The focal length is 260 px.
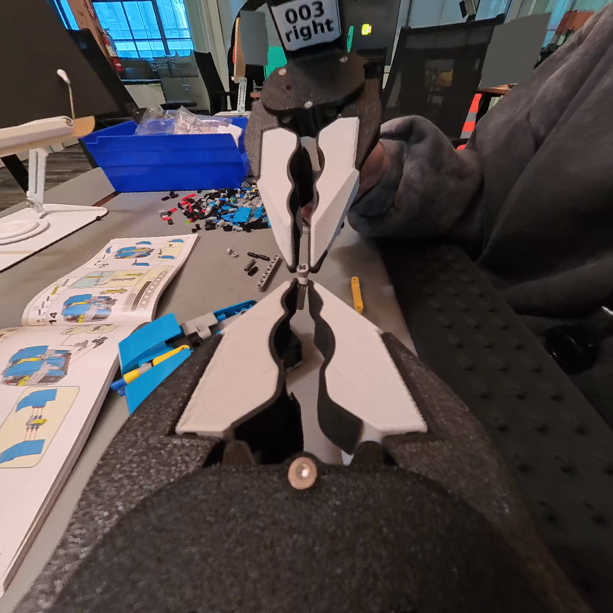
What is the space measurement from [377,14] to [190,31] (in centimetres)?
345.7

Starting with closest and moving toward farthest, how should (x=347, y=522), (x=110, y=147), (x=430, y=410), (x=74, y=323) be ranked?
1. (x=347, y=522)
2. (x=430, y=410)
3. (x=74, y=323)
4. (x=110, y=147)

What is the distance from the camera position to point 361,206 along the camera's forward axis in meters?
0.279

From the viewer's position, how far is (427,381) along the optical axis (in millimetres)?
76

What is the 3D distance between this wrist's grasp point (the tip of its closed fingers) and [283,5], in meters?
0.165

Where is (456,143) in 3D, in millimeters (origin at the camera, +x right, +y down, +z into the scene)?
(555, -605, 954)

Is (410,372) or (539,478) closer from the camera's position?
(410,372)

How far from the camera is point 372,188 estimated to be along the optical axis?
0.840ft

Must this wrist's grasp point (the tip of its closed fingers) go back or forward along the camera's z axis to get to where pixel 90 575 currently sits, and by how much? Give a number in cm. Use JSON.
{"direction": "back", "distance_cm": 11.3}

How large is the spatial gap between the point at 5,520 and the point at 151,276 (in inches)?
8.67

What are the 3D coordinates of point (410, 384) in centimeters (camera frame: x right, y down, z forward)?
(3.0, 2.3, 7.5)

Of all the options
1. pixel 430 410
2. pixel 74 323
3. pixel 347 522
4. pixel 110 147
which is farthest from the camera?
pixel 110 147

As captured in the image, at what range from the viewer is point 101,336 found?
0.737 feet

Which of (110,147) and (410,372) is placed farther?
(110,147)

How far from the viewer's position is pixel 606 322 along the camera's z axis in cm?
15.9

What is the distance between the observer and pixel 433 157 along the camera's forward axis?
0.263m

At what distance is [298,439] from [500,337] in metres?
0.181

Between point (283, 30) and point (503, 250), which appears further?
point (503, 250)

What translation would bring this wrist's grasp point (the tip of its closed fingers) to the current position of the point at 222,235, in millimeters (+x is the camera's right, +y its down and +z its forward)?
(-130, -94, 243)

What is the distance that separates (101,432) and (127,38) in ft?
23.696

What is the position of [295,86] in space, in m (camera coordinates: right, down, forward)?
(-0.007, -0.152, 0.177)

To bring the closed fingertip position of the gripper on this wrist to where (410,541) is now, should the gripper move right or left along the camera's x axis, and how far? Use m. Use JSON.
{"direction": "right", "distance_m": 0.017}

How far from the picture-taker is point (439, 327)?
8.78 inches

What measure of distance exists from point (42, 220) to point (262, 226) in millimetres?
370

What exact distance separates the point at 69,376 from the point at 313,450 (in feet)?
0.634

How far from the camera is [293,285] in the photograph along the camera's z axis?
0.415 feet

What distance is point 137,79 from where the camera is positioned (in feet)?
13.284
